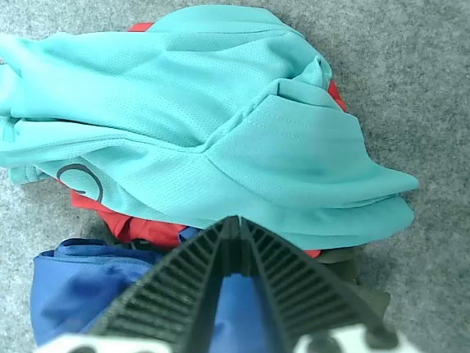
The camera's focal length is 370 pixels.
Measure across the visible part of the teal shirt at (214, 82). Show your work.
Real span ≈ 13.7 cm
Opposite edges: (187, 224), (230, 6)
Span in the image = √((230 − 187)² + (224 − 6)²) = 222 px
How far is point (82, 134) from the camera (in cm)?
17.3
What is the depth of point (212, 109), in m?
0.186
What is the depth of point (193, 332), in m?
0.084
